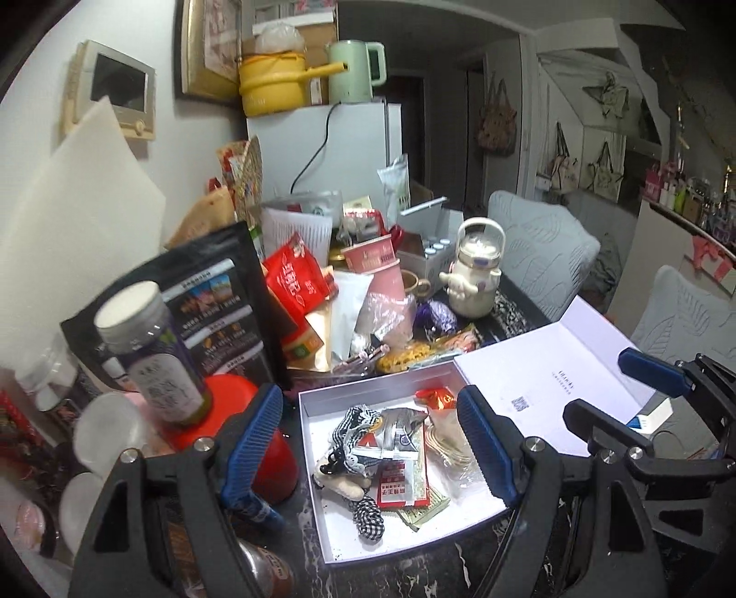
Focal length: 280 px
estimated 3D distance, the surface at (553, 461) to the white fridge located at (350, 152): 95.4 cm.
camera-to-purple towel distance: Not in this picture.
the surface at (501, 132)/the red wrapper located at (437, 398) farther from lens: The surface at (501, 132).
the surface at (496, 528) depth beyond the surface at (150, 470): 17.0 cm.
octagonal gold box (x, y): Not in the image.
